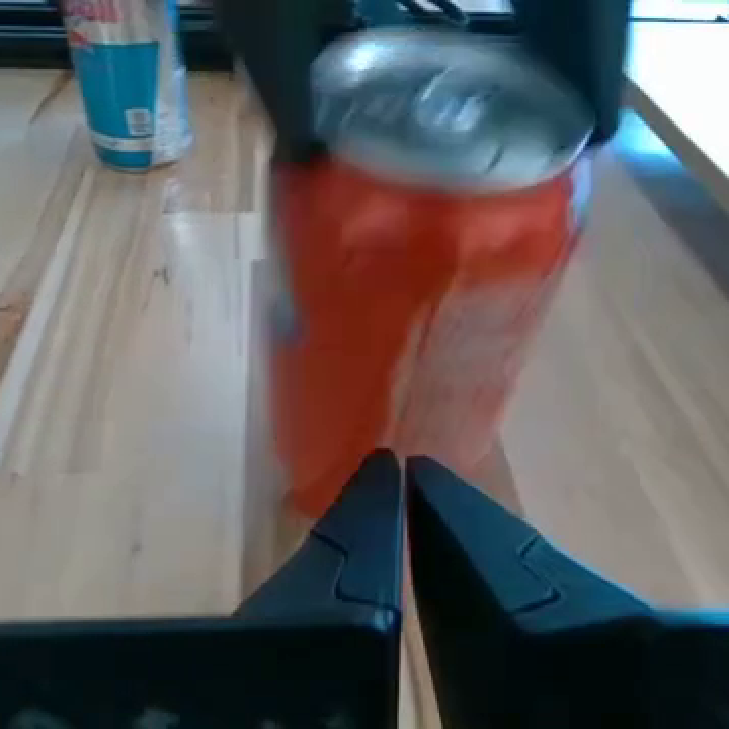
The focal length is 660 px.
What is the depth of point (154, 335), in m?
0.259
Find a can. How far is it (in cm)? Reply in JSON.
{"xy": [430, 215], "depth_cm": 10.8}
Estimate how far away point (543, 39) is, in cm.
13.7
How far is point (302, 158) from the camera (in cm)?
11.4
